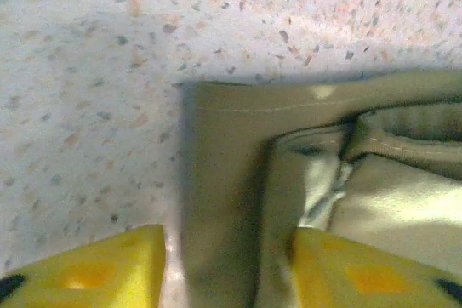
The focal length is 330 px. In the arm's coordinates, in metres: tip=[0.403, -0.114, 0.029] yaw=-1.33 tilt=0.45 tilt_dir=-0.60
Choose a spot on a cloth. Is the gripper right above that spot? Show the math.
Cloth: at (381, 162)
Spot straight below the gripper: (216, 227)
Offset right in the image ≈ 0.050 m
Offset up in the image ≈ 0.020 m
Image right, in the arm's axes = (cos(yaw), sin(yaw)) = (cos(-1.33), sin(-1.33)) = (0.238, -0.971)
Image up, in the arm's axes = (-sin(yaw), cos(yaw)) = (0.971, 0.238)
Move = offset right · image right + offset up · image up = 0.050 · (0.238, -0.971) + 0.020 · (0.971, 0.238) = (0.031, -0.044) m
Goal = tip + move = (0.403, -0.114) + (0.031, -0.044) = (0.434, -0.158) m
Length of the move = √(0.031² + (-0.044)²) = 0.054 m
Lined up (within 0.02 m)? 0.054 ≥ 0.02, so no
